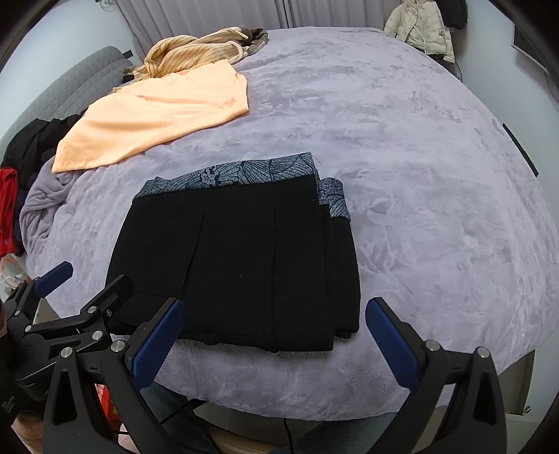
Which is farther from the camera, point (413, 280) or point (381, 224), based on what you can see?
point (381, 224)

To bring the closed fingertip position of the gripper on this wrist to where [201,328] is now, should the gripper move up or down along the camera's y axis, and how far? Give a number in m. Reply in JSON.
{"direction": "down", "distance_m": 0.045}

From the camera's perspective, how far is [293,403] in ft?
0.580

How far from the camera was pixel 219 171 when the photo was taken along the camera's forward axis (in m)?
0.239

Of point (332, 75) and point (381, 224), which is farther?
point (332, 75)

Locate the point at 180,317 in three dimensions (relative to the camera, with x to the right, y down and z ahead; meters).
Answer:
(-0.053, 0.045, 0.108)

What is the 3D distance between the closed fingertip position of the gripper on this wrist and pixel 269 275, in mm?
49

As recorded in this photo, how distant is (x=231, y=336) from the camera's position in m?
0.165

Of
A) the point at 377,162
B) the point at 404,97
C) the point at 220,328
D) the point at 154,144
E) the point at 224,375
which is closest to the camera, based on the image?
the point at 220,328

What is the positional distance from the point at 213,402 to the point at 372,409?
0.183 meters

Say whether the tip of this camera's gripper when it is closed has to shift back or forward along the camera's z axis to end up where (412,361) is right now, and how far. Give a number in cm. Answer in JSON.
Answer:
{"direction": "back", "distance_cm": 6.9}

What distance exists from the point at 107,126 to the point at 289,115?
0.542 meters

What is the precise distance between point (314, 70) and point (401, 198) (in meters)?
0.451

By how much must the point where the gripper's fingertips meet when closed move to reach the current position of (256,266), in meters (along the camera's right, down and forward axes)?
(-0.016, -0.013, 0.054)

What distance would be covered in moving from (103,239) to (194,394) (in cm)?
32.7

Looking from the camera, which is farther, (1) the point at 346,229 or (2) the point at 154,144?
(2) the point at 154,144

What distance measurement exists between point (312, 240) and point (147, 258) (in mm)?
179

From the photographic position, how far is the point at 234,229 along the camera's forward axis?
20.3cm

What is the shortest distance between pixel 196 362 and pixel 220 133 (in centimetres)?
39.3

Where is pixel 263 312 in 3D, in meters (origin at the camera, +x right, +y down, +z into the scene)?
(-0.008, 0.059, 0.165)

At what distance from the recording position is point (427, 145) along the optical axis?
0.264m

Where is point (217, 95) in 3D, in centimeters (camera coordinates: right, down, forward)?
(-14.2, -35.8, 44.1)

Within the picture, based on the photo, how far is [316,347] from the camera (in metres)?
0.147

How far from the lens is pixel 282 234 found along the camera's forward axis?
19.1 cm

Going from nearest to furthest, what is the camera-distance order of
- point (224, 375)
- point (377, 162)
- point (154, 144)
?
point (224, 375)
point (377, 162)
point (154, 144)

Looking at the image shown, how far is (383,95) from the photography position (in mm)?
348

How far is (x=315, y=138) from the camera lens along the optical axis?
12.36 inches
